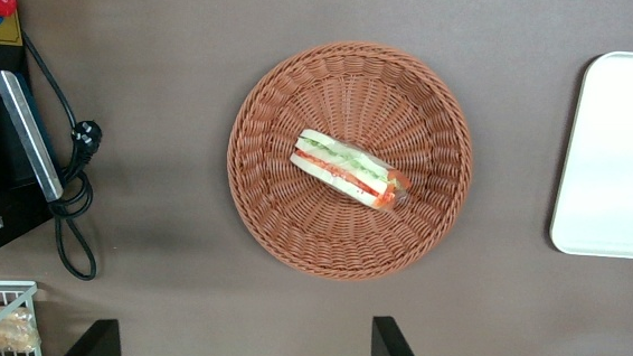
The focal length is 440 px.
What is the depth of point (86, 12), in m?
0.541
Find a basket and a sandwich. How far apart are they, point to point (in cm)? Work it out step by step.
Basket: pixel (368, 95), depth ≈ 54.1 cm
Sandwich: pixel (343, 166), depth ≈ 47.6 cm
Difference in the image plane ≈ 9.7 cm
Depth difference = 54.1 - 47.6 = 6.5 cm
Total distance = sqrt(difference in the image plane^2 + depth difference^2) = sqrt(9.7^2 + 6.5^2) = 11.7 cm
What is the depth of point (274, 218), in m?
0.571
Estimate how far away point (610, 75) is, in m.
0.533
